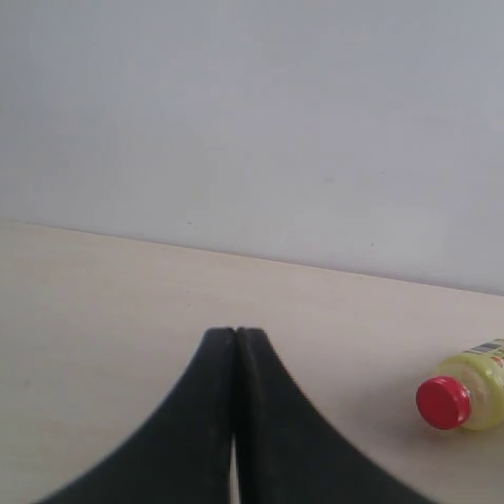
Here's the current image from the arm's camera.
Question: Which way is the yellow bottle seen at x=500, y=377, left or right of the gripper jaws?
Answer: right

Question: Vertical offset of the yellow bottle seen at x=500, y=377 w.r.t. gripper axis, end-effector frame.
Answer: down: 19.7cm

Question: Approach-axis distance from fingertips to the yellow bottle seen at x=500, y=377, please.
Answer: 26.3cm

